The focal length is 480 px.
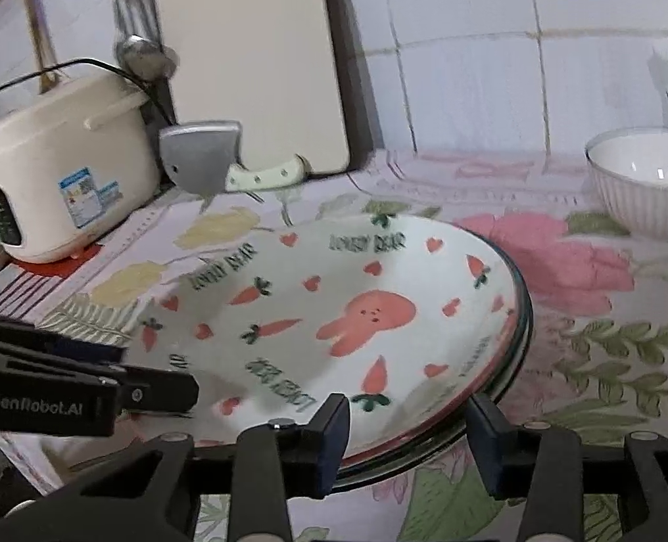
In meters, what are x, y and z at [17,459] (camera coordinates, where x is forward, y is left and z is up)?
(0.274, 0.229, -0.126)

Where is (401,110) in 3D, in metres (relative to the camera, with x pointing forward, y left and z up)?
(0.518, -0.071, 0.178)

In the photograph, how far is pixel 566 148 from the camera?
0.444 m

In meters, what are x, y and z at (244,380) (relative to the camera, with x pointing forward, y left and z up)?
(0.220, 0.042, -0.050)

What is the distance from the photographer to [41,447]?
269mm

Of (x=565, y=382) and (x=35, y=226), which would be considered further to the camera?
(x=35, y=226)

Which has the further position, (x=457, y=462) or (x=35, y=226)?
(x=35, y=226)

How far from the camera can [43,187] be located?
0.516m

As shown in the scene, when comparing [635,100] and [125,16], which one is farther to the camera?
[125,16]

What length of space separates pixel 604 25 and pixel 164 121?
559 millimetres

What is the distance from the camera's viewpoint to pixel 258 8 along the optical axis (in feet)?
1.604

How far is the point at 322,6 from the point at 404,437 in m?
0.448

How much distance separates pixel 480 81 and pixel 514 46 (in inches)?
2.04

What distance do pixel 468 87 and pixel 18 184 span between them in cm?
53.0

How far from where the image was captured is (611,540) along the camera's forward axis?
13.7 cm

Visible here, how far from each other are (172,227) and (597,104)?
1.537ft

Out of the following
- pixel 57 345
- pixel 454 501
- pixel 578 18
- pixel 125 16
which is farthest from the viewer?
pixel 125 16

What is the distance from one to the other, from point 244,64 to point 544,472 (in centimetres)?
55.3

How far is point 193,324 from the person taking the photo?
0.825 feet

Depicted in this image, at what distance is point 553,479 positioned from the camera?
6.9cm

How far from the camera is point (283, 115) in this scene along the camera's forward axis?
53.3 cm

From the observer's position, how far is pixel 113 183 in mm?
590

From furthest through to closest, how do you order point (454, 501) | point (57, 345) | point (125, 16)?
point (125, 16)
point (57, 345)
point (454, 501)
